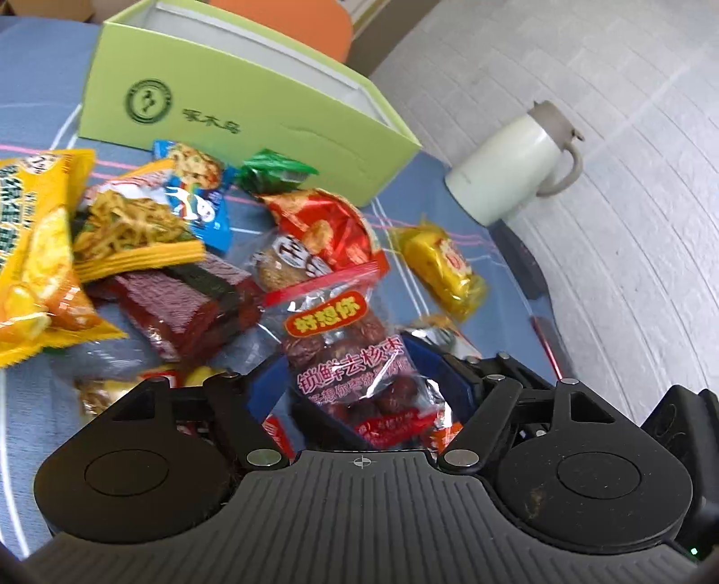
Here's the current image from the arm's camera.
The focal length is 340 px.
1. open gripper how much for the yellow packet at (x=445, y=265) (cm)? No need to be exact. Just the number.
5
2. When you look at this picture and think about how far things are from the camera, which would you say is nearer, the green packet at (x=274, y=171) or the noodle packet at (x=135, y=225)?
noodle packet
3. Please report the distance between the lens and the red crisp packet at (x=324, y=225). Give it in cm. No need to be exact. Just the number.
23
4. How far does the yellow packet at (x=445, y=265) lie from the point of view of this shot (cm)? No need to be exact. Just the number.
31
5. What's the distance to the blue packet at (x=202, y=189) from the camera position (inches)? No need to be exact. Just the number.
7
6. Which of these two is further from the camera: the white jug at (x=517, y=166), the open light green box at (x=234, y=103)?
white jug
